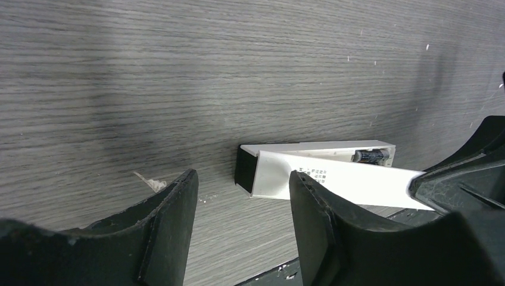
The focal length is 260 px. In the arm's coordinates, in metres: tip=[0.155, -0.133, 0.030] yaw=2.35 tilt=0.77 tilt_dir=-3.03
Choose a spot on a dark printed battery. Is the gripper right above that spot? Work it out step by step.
Dark printed battery: pixel (370, 157)
Going straight down, the gripper lands at: (228, 162)
Offset right in the image ≈ 0.115 m
Offset up in the image ≈ -0.010 m
Image right, in the arm's axes = (cos(yaw), sin(yaw)) = (cos(2.35), sin(2.35)) = (-0.703, 0.711)
Image up, in the arm's axes = (-sin(yaw), cos(yaw)) = (-0.711, -0.703)
Move = offset right × image right + offset up × image up = 0.115 × (-0.703, 0.711) + (-0.010) × (-0.711, -0.703) = (-0.074, 0.089) m
New position = tip + move = (0.155, -0.133) + (-0.074, 0.089) = (0.081, -0.044) m
Distance to move = √((-0.074)² + 0.089²) = 0.116 m
Lined up (within 0.02 m)? 0.116 ≥ 0.02, so no
